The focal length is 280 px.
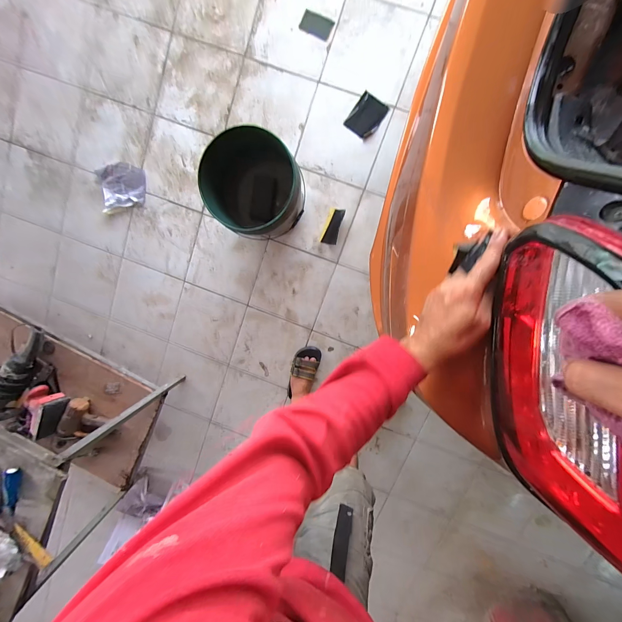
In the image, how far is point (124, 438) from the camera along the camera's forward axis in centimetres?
118.7

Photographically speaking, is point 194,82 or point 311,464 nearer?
point 311,464

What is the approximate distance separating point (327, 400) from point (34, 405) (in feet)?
4.590

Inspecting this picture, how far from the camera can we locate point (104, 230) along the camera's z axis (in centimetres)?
123.7

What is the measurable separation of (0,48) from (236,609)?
6.617 ft

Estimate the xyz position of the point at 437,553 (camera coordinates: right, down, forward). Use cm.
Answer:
(60.5, 116.3, 132.7)

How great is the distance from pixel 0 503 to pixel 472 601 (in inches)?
75.60

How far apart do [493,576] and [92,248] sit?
7.689 ft

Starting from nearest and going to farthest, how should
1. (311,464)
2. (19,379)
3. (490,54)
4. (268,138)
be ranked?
(311,464) < (490,54) < (268,138) < (19,379)

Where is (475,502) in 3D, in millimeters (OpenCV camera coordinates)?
(739, 860, 1243)

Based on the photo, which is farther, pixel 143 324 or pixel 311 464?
pixel 143 324

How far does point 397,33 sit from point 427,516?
197.2cm

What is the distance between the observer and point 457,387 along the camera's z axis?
394 millimetres

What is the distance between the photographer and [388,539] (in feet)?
4.345

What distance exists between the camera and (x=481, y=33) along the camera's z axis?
403 millimetres

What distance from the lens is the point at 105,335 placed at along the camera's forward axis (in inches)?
51.10

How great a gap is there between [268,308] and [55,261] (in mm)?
1014

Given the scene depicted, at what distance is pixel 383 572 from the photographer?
1.401 metres

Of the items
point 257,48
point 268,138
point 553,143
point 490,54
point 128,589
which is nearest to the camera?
point 128,589

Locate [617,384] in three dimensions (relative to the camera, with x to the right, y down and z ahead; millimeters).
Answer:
(166, 40, 150)

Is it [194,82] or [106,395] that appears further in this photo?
[106,395]

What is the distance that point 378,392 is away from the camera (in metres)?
0.334

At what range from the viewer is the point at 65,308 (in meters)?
1.302
